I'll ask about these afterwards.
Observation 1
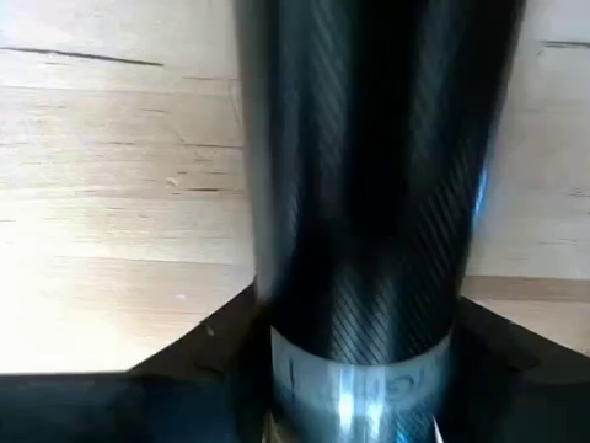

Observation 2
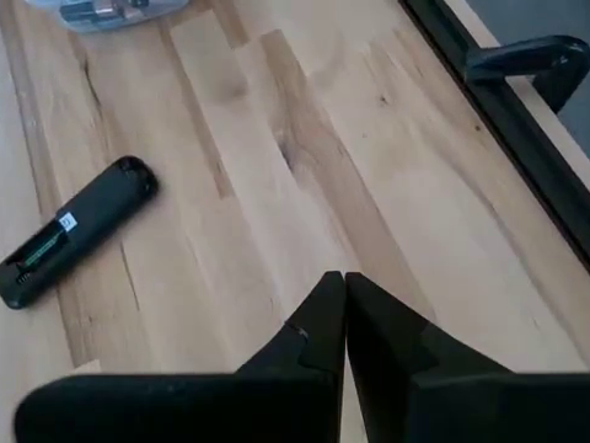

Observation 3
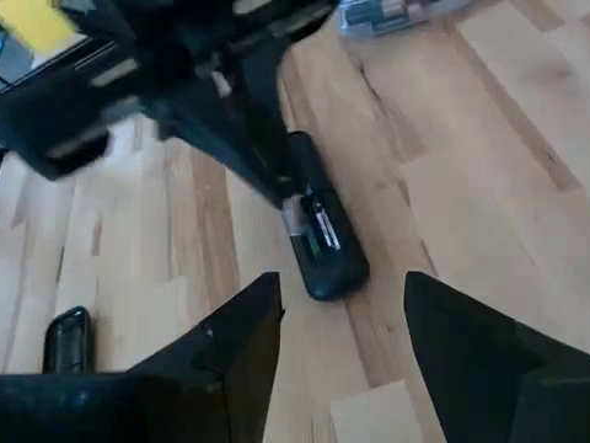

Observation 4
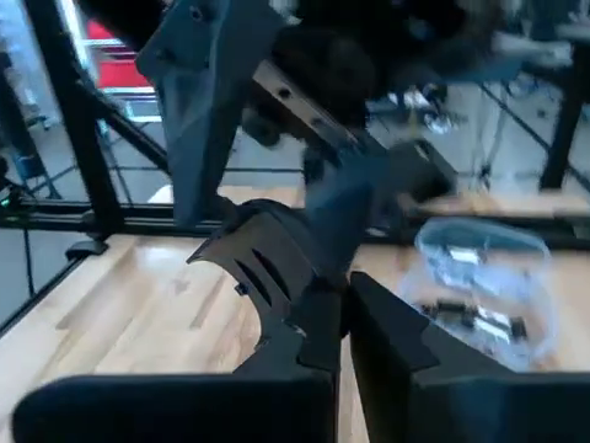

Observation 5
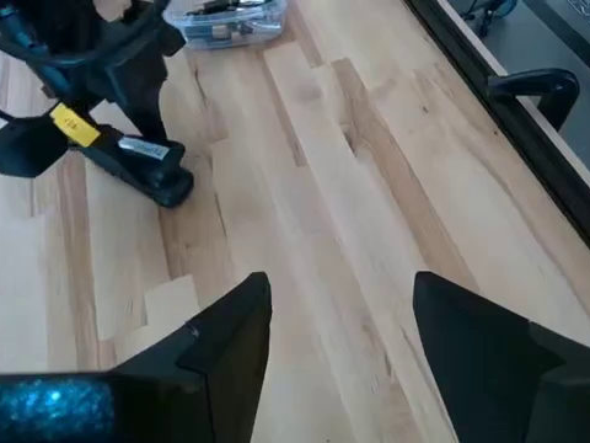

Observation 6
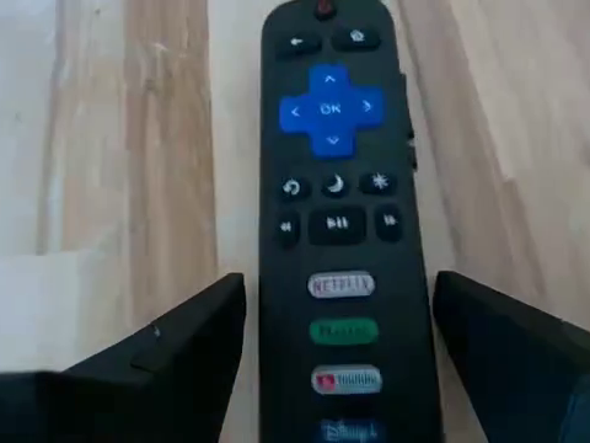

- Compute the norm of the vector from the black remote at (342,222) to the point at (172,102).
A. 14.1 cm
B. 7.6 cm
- B. 7.6 cm
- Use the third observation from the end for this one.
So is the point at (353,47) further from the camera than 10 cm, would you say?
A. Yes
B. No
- A. Yes
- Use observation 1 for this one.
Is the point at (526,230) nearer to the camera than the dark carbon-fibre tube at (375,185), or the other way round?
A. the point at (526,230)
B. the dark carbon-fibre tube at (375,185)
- B. the dark carbon-fibre tube at (375,185)
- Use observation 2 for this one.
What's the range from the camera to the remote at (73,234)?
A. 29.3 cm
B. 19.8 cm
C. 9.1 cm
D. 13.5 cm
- A. 29.3 cm
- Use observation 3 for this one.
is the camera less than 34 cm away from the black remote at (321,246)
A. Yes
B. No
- A. Yes
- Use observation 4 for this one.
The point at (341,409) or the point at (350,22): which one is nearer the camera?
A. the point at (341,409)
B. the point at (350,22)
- B. the point at (350,22)
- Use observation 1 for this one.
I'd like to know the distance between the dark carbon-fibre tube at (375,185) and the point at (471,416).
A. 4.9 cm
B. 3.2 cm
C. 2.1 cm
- A. 4.9 cm
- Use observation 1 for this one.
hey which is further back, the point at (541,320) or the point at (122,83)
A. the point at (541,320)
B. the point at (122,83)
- A. the point at (541,320)
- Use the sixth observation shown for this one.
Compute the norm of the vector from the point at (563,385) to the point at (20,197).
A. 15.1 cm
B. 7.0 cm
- A. 15.1 cm
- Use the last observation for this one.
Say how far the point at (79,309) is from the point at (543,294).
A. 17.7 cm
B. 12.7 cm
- B. 12.7 cm
